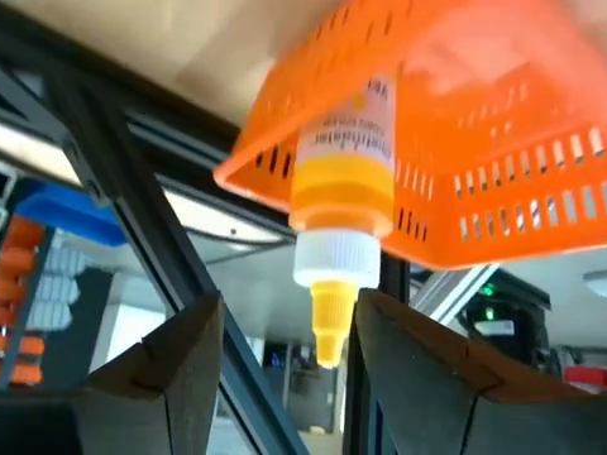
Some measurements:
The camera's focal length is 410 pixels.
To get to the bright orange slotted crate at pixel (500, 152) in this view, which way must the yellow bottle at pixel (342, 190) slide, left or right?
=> right
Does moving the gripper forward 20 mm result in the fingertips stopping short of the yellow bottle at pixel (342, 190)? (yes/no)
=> yes
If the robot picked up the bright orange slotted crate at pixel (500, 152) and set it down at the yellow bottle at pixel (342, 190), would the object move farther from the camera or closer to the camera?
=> closer
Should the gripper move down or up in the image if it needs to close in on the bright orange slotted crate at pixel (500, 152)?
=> up
